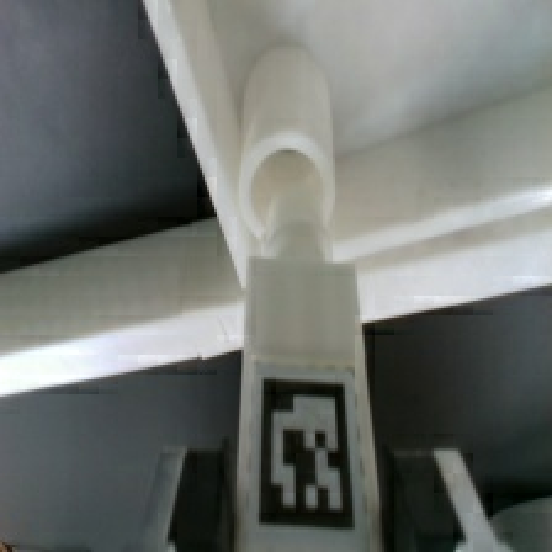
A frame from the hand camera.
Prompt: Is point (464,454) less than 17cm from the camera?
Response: Nope

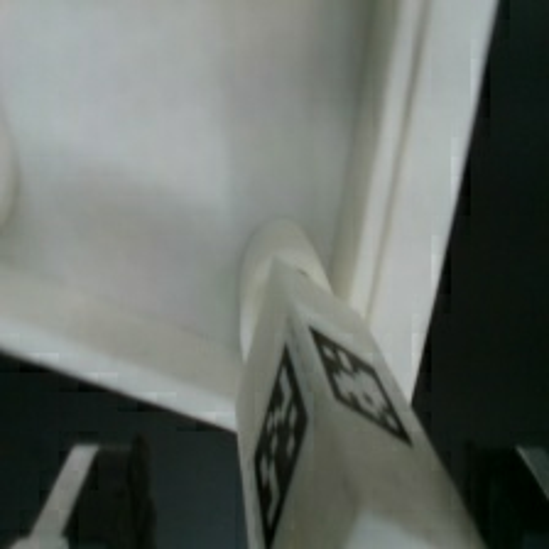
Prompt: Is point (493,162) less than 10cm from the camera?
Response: Nope

